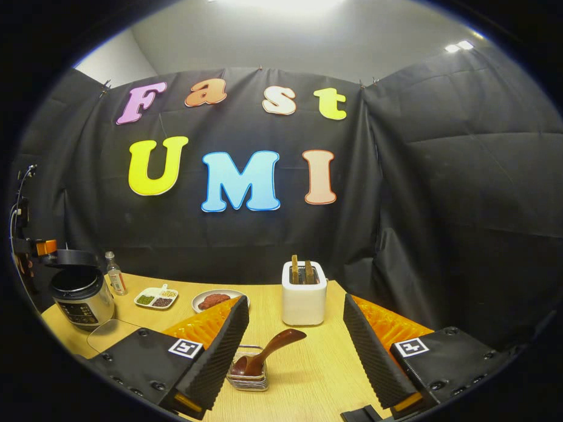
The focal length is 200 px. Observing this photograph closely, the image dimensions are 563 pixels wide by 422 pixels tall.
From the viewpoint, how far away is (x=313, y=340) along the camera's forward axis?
0.399 m

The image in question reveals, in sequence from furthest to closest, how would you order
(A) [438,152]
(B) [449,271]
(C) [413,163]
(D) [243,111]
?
(D) [243,111] → (C) [413,163] → (A) [438,152] → (B) [449,271]

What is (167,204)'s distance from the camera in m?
0.825

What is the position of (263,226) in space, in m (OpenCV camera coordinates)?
(-0.089, 0.086, 0.934)

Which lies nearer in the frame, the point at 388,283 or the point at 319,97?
the point at 388,283

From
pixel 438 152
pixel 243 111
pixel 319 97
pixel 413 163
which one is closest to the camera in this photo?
pixel 438 152

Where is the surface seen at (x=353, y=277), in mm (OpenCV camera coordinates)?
(400, 425, 973)

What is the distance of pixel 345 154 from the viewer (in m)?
1.035

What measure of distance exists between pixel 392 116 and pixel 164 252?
1.427m

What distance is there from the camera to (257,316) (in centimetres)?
53.1

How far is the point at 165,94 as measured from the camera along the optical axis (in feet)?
2.669

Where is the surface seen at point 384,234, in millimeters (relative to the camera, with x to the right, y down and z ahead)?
(534, 137, 898)

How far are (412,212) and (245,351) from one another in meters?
0.876

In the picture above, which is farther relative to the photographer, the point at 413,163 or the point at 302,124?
the point at 302,124

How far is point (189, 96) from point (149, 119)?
281 mm

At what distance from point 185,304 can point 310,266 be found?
48.3 cm

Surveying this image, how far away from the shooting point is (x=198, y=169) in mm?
862

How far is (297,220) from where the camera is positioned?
97.0 cm

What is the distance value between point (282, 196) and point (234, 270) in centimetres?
48.1

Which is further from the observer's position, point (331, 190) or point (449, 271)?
point (331, 190)

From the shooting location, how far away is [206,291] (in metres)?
0.694

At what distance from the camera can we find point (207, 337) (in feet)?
0.255

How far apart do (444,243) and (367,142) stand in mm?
764
